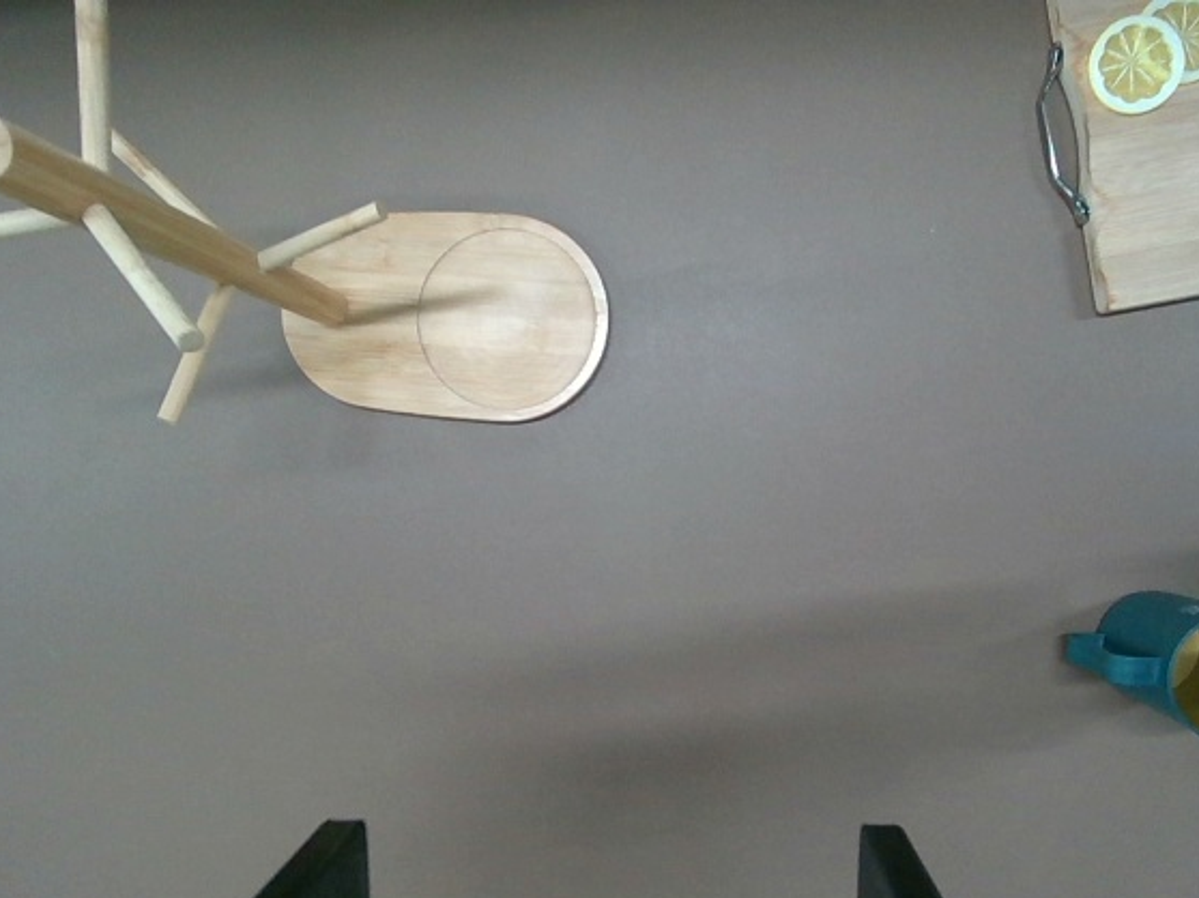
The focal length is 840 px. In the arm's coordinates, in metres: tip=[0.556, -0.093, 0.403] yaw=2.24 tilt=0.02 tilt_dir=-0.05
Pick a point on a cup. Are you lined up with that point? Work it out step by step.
Cup: pixel (1174, 649)
Going straight down, the gripper lands at: (661, 555)
Error right in the picture ≈ 0.298 m
Error up in the picture ≈ -0.048 m
Picture right, in the arm's axes = (cos(yaw), sin(yaw)) = (cos(2.24), sin(2.24)) = (-0.620, 0.784)
Picture up, in the arm's axes = (-sin(yaw), cos(yaw)) = (-0.784, -0.620)
Move = error right · picture right + error up · picture up = 0.298 · (-0.620, 0.784) + (-0.048) · (-0.784, -0.620) = (-0.147, 0.263) m
Target = tip + move = (0.556, -0.093) + (-0.147, 0.263) = (0.409, 0.170) m
Distance to move = √((-0.147)² + 0.263²) = 0.301 m
Lined up (within 0.02 m)? 0.301 ≥ 0.02, so no
